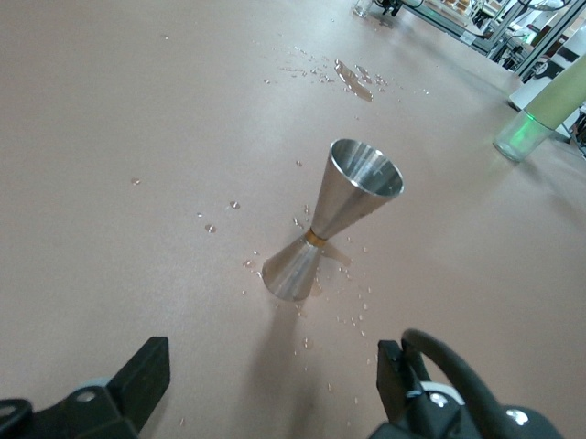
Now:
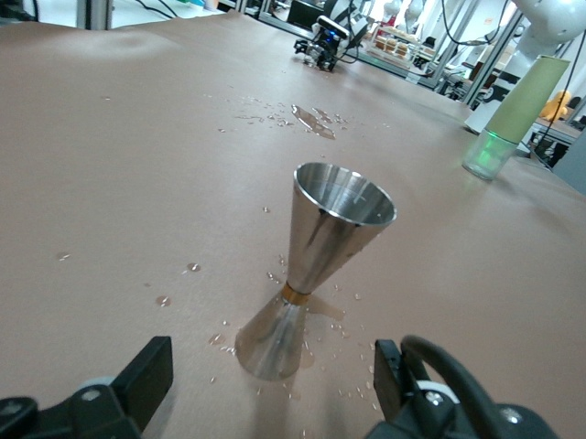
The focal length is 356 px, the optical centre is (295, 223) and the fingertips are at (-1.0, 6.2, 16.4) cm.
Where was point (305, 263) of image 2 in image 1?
[327, 216]
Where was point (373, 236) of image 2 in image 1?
[382, 204]
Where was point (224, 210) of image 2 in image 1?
[263, 159]
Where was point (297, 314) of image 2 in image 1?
[314, 253]
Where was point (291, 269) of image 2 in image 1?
[316, 218]
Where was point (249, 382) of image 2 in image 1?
[270, 298]
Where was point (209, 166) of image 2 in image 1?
[253, 117]
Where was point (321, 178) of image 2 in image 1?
[351, 151]
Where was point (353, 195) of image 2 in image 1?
[374, 168]
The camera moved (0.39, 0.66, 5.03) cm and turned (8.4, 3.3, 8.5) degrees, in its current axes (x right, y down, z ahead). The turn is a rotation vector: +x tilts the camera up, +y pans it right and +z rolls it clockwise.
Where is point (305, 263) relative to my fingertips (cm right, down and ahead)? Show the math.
Same point in image 1: (327, 216)
Lens distortion: small
Corrected for the turn = (327, 216) rotated by (-8.4, -3.3, -8.5) degrees = (309, 265)
Disparity in x = 309 - 305 = 4 px, too small to triangulate
Depth by eye: about 16.0 cm
Right of the camera = (x - centre x) * depth / focal length = (305 - 295) * 16.0 / 356 = 0.4 cm
Down from the camera = (y - centre y) * depth / focal length = (263 - 223) * 16.0 / 356 = 1.8 cm
From the fingertips = (right, down, depth) - fingertips = (0.4, 1.8, 16.0) - (-1.0, 6.2, 16.4) = (1.4, -4.4, -0.4) cm
If I closed now, would that point be between the fingertips? no
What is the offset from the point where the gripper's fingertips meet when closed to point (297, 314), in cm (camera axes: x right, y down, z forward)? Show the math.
Same point in image 1: (314, 253)
Lens distortion: small
Corrected for the turn = (314, 253) rotated by (-8.4, -3.3, -8.5) degrees = (302, 305)
Disparity in y = 305 - 314 = -9 px, too small to triangulate
Depth by eye: about 19.2 cm
Right of the camera = (x - centre x) * depth / focal length = (297 - 295) * 19.2 / 356 = 0.1 cm
Down from the camera = (y - centre y) * depth / focal length = (314 - 223) * 19.2 / 356 = 4.9 cm
From the fingertips = (right, down, depth) - fingertips = (0.1, 4.9, 19.2) - (-1.0, 6.2, 16.4) = (1.1, -1.3, 2.8) cm
If I closed now, would that point be between the fingertips? no
